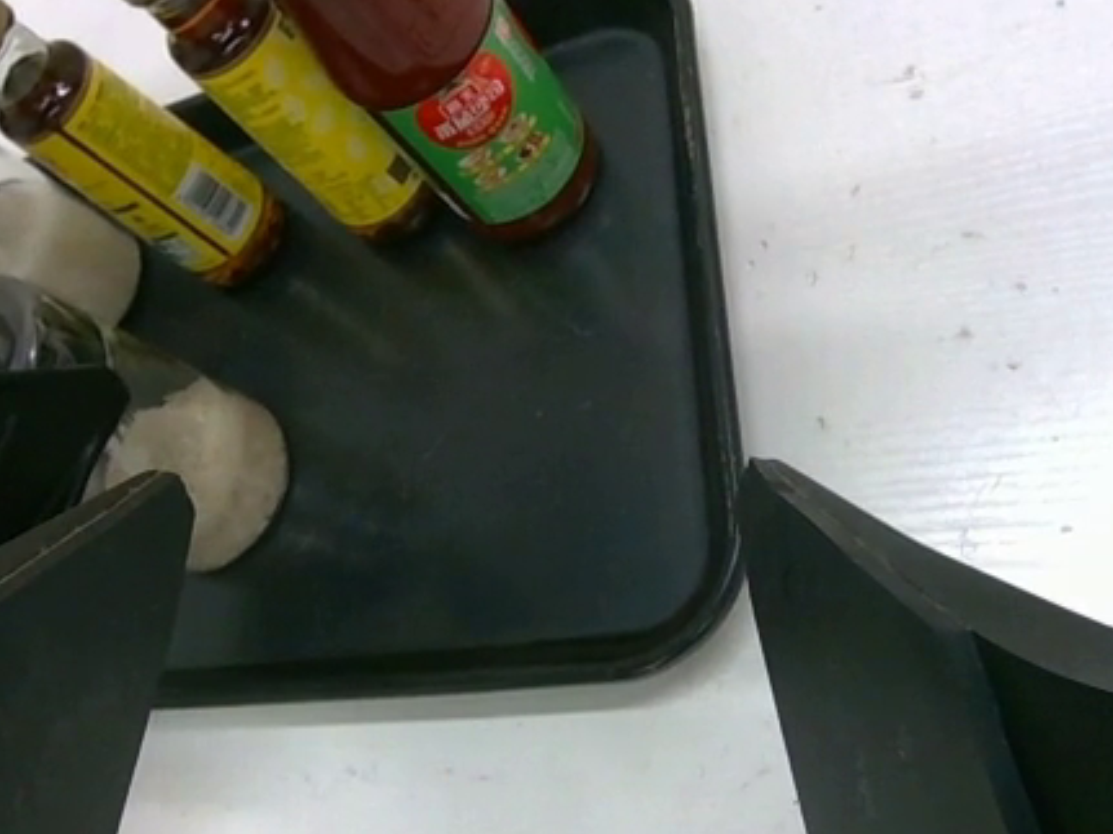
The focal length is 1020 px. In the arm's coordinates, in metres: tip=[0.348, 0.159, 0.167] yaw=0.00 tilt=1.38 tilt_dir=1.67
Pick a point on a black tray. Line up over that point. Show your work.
Black tray: pixel (510, 419)
Where the gripper would land: (729, 660)
Gap right in the image ≈ -0.060 m
Gap up in the image ≈ 0.080 m
Image right, in the arm's axes = (cos(yaw), sin(yaw)) = (cos(0.00), sin(0.00)) = (1.000, 0.000)
Image up, in the arm's axes = (-sin(yaw), cos(yaw)) = (0.000, 1.000)
Move = gap right * image right + gap up * image up = -0.060 * (1.000, 0.000) + 0.080 * (0.000, 1.000) = (-0.060, 0.080) m
Target = tip + move = (0.348, 0.159) + (-0.060, 0.080) = (0.288, 0.239) m
Length of the move = sqrt((-0.060)^2 + 0.080^2) = 0.100 m
Already lined up (within 0.02 m)? 0.100 >= 0.02, so no
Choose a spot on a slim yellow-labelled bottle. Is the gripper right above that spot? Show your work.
Slim yellow-labelled bottle: pixel (148, 169)
Where the gripper would land: (729, 660)
Gap right in the image ≈ -0.157 m
Gap up in the image ≈ 0.162 m
Image right, in the arm's axes = (cos(yaw), sin(yaw)) = (cos(0.00), sin(0.00)) = (1.000, 0.000)
Image up, in the arm's axes = (-sin(yaw), cos(yaw)) = (0.000, 1.000)
Move = gap right * image right + gap up * image up = -0.157 * (1.000, 0.000) + 0.162 * (0.000, 1.000) = (-0.157, 0.162) m
Target = tip + move = (0.348, 0.159) + (-0.157, 0.162) = (0.191, 0.321) m
Length of the move = sqrt((-0.157)^2 + 0.162^2) = 0.226 m
Lined up (within 0.02 m)? 0.226 >= 0.02, so no
